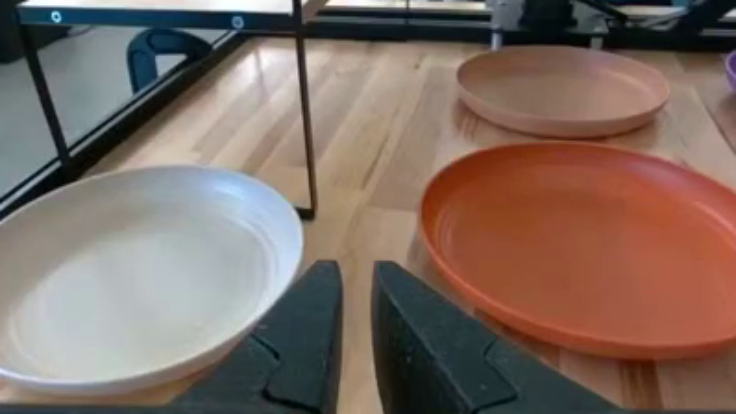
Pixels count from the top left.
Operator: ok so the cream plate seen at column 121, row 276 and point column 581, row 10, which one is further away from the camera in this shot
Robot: Point column 581, row 10, by depth.
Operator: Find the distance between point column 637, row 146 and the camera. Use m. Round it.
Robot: 0.50 m or so.
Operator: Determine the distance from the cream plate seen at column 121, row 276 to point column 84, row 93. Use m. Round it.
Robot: Just about 2.85 m.
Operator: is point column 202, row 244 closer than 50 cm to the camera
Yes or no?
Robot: Yes
